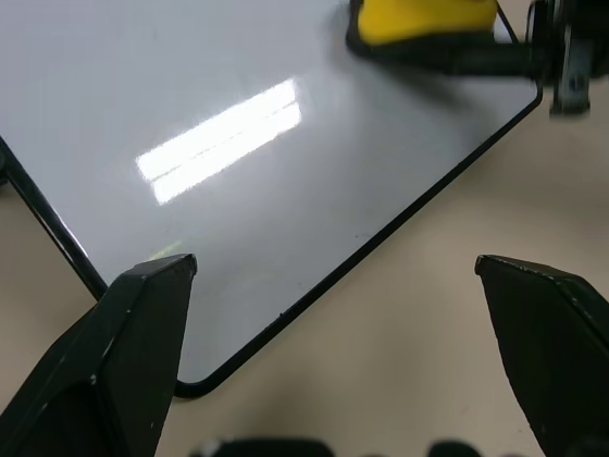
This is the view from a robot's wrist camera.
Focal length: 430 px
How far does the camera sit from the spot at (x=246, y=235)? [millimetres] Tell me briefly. 149 millimetres, roughly.
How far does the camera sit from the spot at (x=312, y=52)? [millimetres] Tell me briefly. 177 millimetres, roughly.
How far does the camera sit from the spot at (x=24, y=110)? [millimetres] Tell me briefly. 122 millimetres, roughly.
